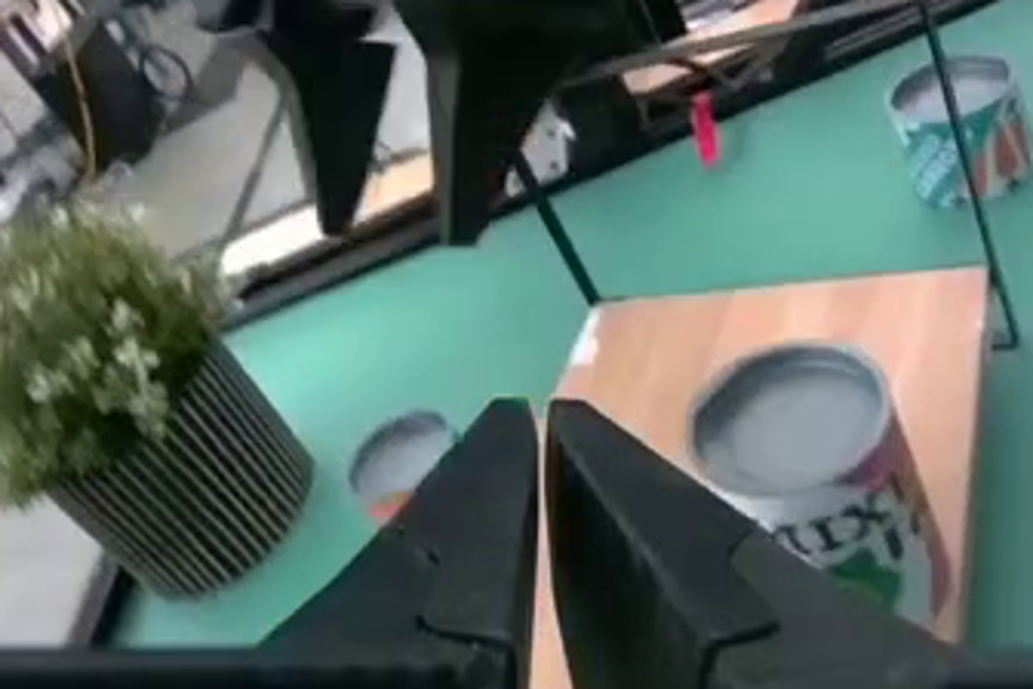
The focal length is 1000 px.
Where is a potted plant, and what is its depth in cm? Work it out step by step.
Location: (102, 407)
Edges: (62, 505), (199, 265)
Size in the image = √((199 - 62)² + (505 - 265)²) = 276 px
Real size ≈ 15.2 cm
Depth = focal length × real size / size in the image = 1000 × 15.2 / 276 = 55.1 cm
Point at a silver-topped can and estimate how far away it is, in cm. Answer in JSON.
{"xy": [982, 78], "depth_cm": 51.0}
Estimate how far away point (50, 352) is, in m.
0.504
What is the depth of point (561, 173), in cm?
75.4
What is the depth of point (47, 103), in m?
4.493
